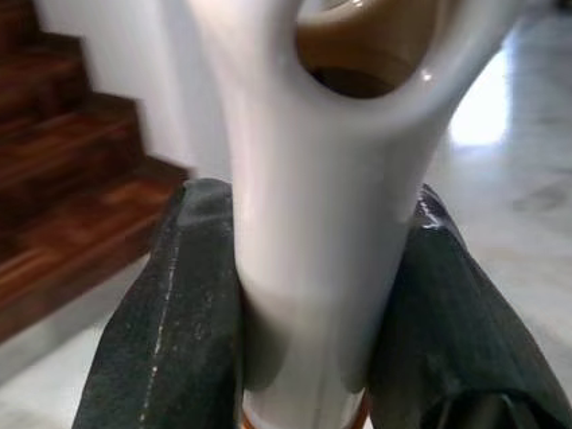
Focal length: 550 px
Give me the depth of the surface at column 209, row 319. 6.2 cm
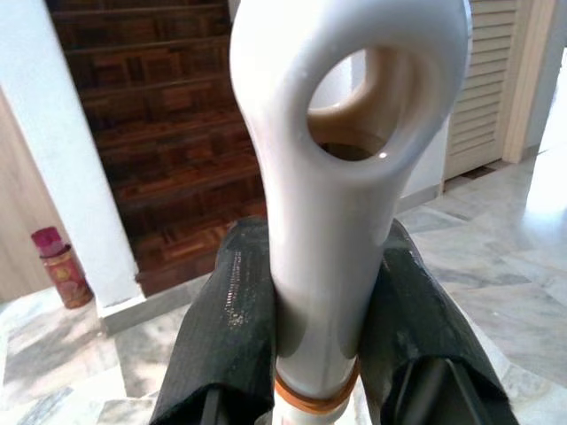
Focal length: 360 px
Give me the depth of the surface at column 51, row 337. 117.9 cm
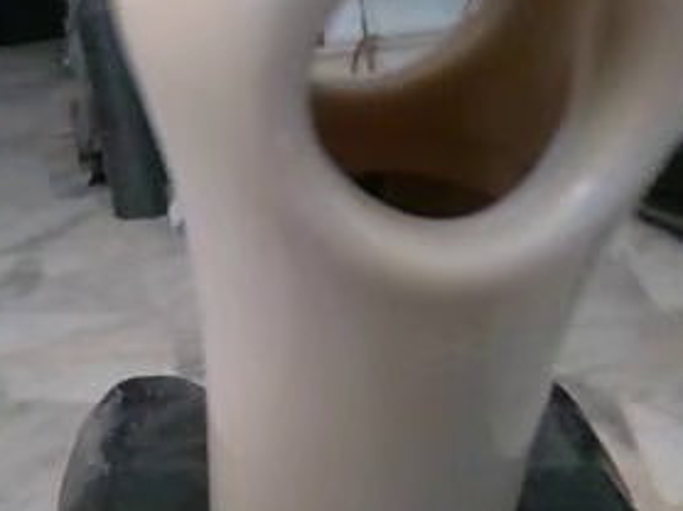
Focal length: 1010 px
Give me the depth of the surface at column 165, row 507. 6.8 cm
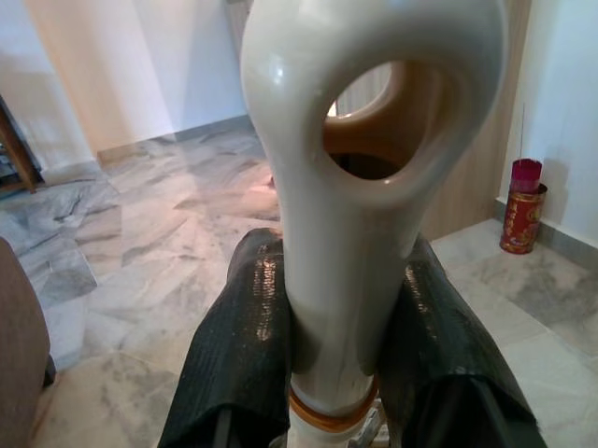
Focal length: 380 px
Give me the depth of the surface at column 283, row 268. 6.9 cm
